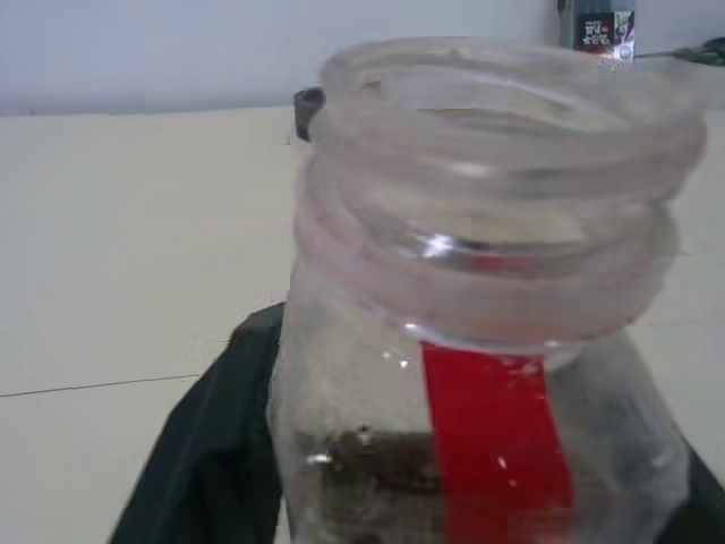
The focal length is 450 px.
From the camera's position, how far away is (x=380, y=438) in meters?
0.08

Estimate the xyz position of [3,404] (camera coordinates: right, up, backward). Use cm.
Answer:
(-15.8, -5.7, -19.3)

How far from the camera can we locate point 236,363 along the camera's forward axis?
71 millimetres

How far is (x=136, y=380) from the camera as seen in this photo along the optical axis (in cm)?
20.3

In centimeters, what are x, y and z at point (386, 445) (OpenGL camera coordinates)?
(0.5, -3.1, -8.0)

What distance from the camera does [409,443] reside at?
8.1 cm

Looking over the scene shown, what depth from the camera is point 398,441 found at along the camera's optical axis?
0.08 metres

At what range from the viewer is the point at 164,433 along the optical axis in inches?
2.44

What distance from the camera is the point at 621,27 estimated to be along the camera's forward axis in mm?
452

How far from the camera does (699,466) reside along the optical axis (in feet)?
0.23

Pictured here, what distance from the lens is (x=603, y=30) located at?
0.45 meters
